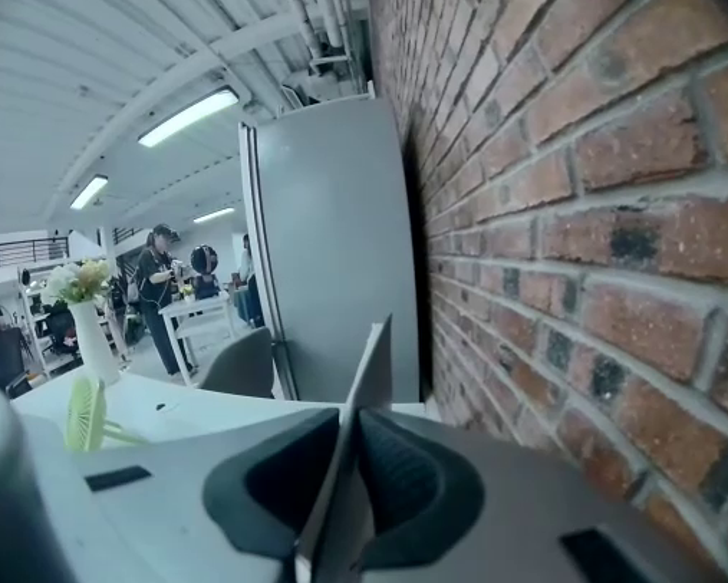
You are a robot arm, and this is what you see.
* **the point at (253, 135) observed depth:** 0.6 m.
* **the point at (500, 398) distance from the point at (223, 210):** 5.0 m.
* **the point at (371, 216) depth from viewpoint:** 0.7 m.
